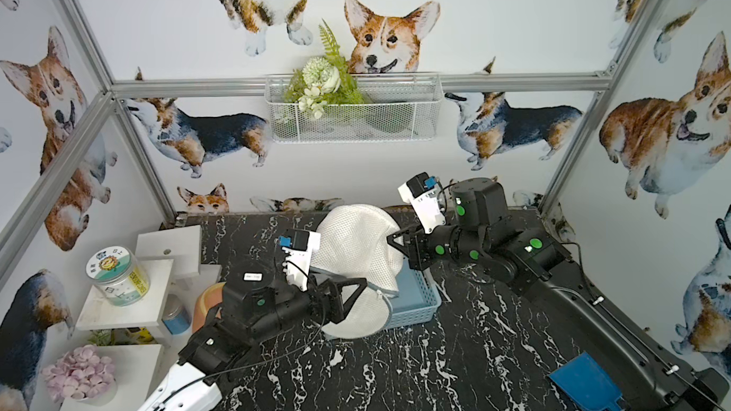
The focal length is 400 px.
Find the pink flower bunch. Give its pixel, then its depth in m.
(82, 373), 0.642 m
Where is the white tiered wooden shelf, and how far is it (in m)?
(143, 338), 0.927 m
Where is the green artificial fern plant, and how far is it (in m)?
(324, 81), 0.787 m
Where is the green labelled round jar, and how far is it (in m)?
(119, 277), 0.706 m
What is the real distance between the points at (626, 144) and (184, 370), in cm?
105.5
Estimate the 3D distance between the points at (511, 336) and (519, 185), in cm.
50.2
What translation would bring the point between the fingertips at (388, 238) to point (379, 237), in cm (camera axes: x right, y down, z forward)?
-1.8, -0.3, -1.4
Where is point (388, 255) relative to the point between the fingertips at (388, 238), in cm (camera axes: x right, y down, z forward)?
0.1, 3.1, 0.8
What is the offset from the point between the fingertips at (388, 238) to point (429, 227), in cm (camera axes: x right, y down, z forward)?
5.5, -1.6, -9.4
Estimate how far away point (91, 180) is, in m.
0.878
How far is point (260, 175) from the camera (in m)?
1.163
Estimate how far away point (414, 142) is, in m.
0.928
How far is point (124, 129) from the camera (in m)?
0.994
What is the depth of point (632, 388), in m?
0.441
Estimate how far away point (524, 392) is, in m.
0.877
